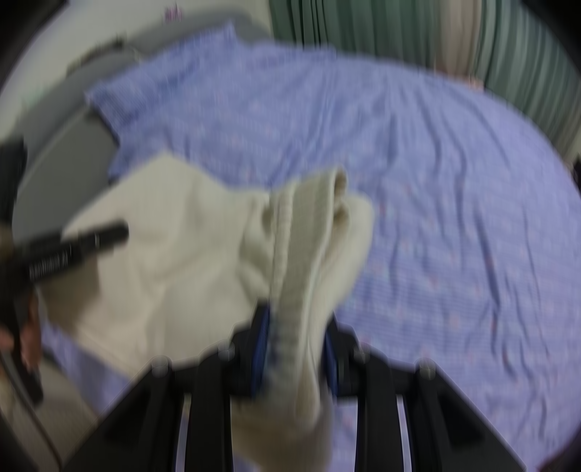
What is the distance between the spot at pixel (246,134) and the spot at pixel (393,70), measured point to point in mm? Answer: Just about 866 millimeters.
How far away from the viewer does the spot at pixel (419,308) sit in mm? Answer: Estimated at 260 millimeters.
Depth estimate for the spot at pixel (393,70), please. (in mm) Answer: About 693 millimeters from the camera.
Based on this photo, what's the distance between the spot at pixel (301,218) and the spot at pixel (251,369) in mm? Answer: About 84 millimeters apart.
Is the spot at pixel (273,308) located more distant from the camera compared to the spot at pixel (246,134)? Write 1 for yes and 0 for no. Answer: 0
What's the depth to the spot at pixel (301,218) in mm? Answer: Roughly 126 millimeters from the viewpoint.
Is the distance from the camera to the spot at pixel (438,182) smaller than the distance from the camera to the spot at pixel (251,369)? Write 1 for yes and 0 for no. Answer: 0
